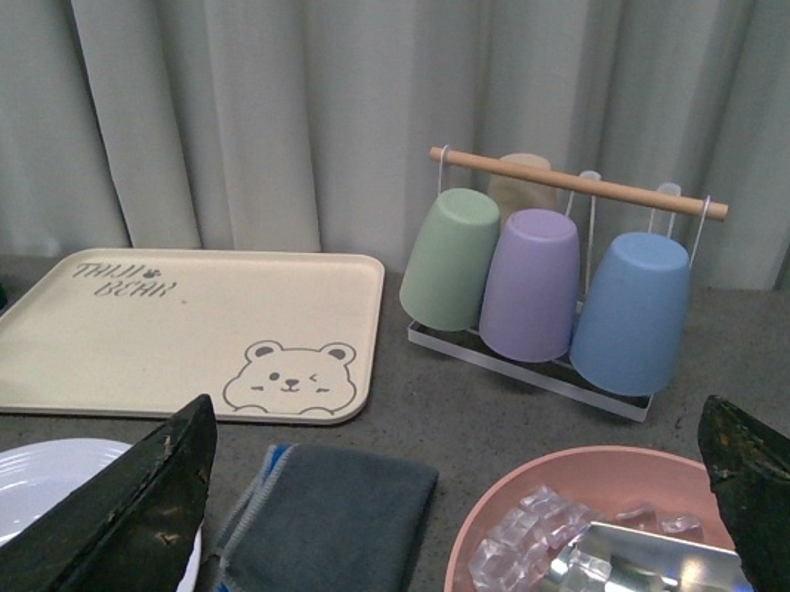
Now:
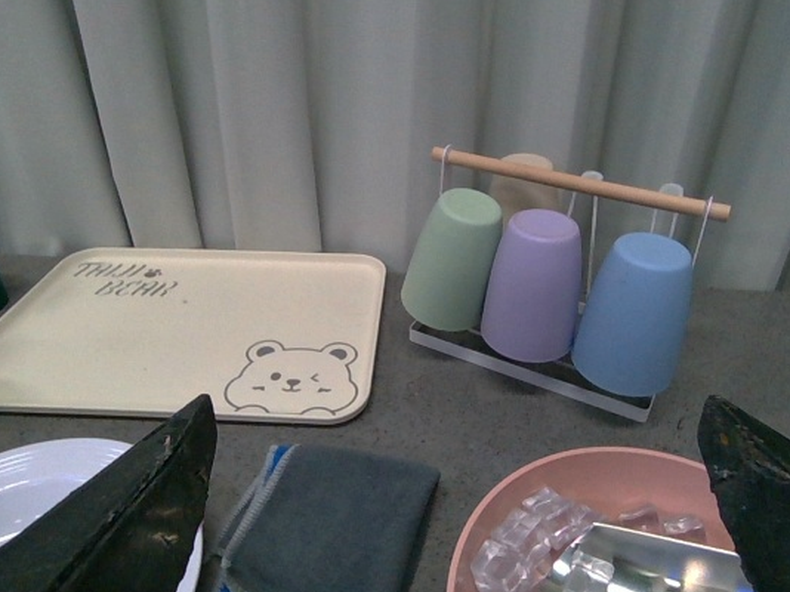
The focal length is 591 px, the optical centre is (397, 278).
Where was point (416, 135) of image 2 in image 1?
[414, 135]
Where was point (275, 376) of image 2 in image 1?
[274, 376]
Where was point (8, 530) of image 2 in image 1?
[7, 530]
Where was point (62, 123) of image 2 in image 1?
[61, 124]
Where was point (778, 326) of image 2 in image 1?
[777, 325]
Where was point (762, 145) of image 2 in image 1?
[760, 145]
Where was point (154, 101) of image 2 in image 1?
[153, 102]
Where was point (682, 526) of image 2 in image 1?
[680, 525]
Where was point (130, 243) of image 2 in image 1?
[129, 244]
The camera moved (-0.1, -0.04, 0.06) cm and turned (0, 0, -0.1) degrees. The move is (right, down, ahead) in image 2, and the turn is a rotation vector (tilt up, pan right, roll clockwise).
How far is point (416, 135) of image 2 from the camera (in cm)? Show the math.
Same point in image 1: (414, 135)
Lens distortion: small
With the camera's turn undone = (414, 135) rotated by (0, 0, 0.1) degrees = (414, 135)
Shift in x = 414 - 416 = -2 px, too small to triangulate
Depth ≈ 60.7 cm
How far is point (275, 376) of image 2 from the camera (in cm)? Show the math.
Same point in image 1: (274, 376)
Lens distortion: small
With the camera's turn undone = (274, 376) rotated by (0, 0, 0.1) degrees = (274, 376)
Shift in x = 274 - 275 = -1 px, too small to triangulate
Depth ≈ 53.3 cm
